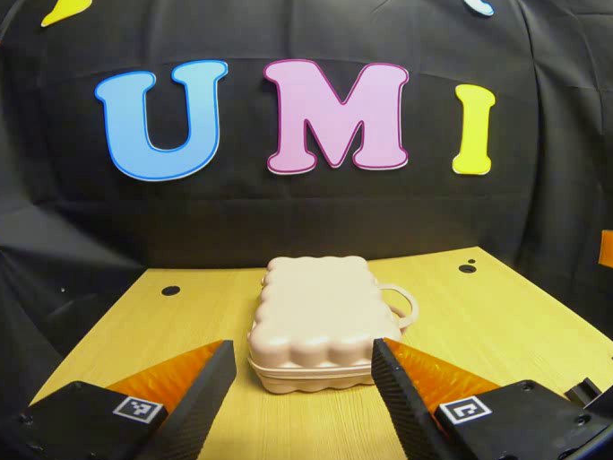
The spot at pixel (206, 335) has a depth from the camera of 23.1 inches.
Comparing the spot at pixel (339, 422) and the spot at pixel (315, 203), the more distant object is the spot at pixel (315, 203).
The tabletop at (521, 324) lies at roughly 20.9 inches from the camera.
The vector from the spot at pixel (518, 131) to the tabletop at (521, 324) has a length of 25.8 inches.
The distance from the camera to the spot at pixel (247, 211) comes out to 28.4 inches.
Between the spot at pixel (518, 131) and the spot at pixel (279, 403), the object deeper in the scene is the spot at pixel (518, 131).
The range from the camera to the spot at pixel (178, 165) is 24.2 inches.
